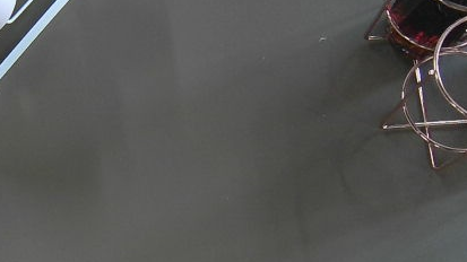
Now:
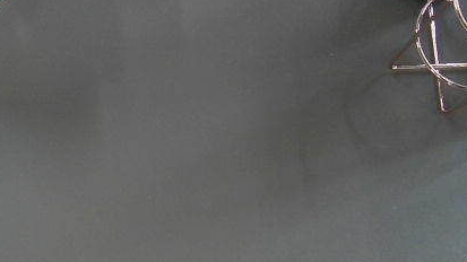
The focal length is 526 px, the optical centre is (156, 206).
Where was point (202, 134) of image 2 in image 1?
[202, 197]
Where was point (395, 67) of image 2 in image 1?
[385, 126]
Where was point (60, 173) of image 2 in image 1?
[66, 238]
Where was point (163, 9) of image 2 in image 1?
[160, 77]
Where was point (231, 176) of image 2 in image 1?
[231, 237]
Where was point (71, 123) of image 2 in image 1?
[76, 190]
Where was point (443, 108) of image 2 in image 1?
[434, 166]
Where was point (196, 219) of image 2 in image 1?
out of view
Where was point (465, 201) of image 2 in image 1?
[460, 255]
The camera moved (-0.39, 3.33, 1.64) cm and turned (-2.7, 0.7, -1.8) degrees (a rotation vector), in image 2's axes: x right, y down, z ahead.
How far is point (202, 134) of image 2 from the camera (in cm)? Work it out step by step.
In image 1: (202, 197)
Lens distortion: small
Corrected for the turn = (202, 197) rotated by (2.7, -0.7, 1.8) degrees = (196, 174)
Disparity in y = 174 - 134 = 40 px
Pixels from centre = 174 - 206 = -32 px
Depth = (focal length * move down - pixels from centre * move ahead) / disparity = (526 * 3.33 - (-32) * 1.64) / 40 = (1751.58 - (-52.48)) / 40 = 1804.06 / 40 = 45.1 cm
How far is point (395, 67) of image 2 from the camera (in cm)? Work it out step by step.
In image 1: (385, 126)
Lens distortion: small
Corrected for the turn = (385, 126) rotated by (2.7, -0.7, 1.8) degrees = (382, 108)
Disparity in y = 108 - 67 = 41 px
Pixels from centre = 108 - 206 = -98 px
Depth = (focal length * move down - pixels from centre * move ahead) / disparity = (526 * 3.33 - (-98) * 1.64) / 41 = (1751.58 - (-160.72)) / 41 = 1912.3 / 41 = 46.6 cm
